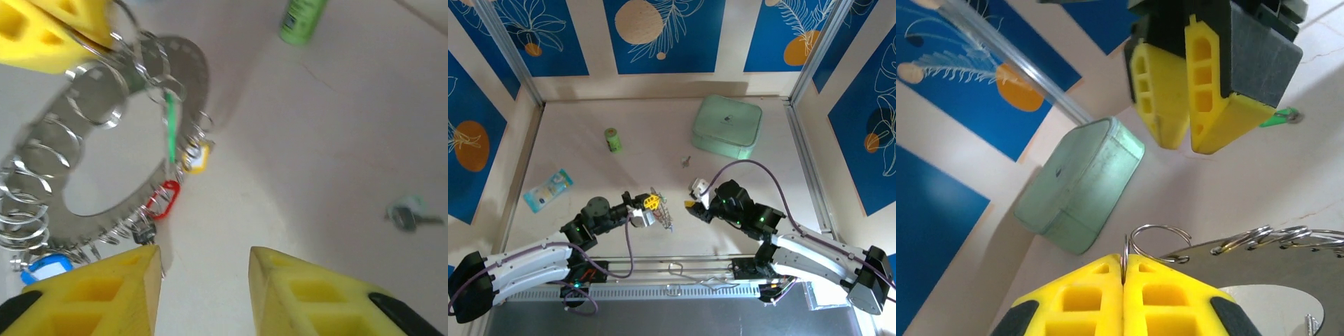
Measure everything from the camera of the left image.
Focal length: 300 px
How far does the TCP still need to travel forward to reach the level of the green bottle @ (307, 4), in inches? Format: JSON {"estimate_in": 14.6}
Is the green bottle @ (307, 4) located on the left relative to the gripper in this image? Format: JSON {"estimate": false}
